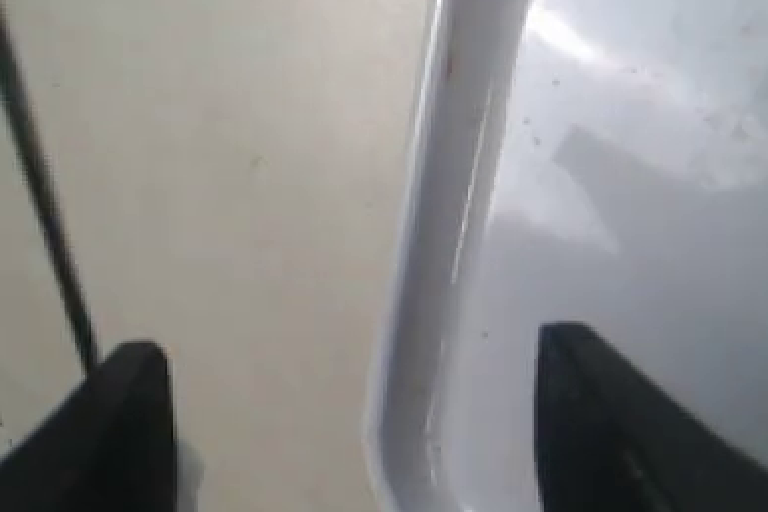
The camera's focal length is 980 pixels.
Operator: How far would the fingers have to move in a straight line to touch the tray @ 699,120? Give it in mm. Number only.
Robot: 95
